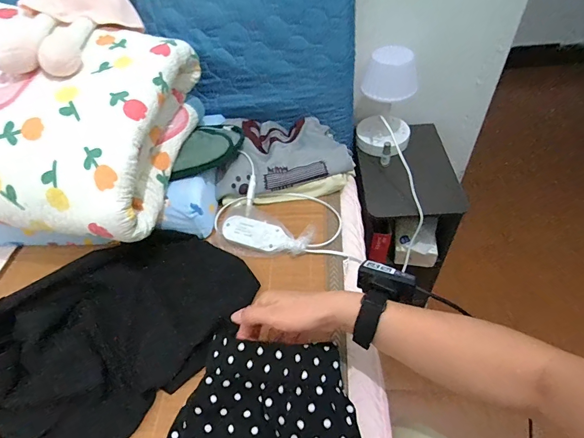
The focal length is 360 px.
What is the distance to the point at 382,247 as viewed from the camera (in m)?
0.800

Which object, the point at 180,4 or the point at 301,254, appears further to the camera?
the point at 180,4

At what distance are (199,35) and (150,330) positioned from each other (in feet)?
1.760

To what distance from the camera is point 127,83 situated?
0.516 meters

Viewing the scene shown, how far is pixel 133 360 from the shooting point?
487 millimetres

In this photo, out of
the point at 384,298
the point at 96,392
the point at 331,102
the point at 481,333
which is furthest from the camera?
the point at 331,102

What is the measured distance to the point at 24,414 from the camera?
0.447 meters

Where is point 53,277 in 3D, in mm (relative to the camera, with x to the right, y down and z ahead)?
(-326, 80, 494)

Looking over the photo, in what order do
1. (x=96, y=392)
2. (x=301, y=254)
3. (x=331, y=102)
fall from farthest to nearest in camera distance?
(x=331, y=102) → (x=301, y=254) → (x=96, y=392)

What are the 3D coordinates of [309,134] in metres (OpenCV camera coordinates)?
(0.037, -0.170, 0.721)

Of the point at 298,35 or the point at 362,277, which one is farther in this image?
the point at 298,35

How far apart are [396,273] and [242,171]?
354 millimetres

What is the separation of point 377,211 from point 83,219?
60.7 cm

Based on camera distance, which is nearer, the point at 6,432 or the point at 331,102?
the point at 6,432

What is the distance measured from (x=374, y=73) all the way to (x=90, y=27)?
503mm

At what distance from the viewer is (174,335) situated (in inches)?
19.69

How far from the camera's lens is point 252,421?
0.421 metres

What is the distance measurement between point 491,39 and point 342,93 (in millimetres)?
359

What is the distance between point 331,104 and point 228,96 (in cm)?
21.8

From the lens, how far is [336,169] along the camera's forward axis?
660 millimetres

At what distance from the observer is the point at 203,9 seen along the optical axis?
0.662m

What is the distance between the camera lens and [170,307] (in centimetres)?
51.1

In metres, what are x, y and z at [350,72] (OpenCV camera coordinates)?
(0.118, -0.292, 0.718)
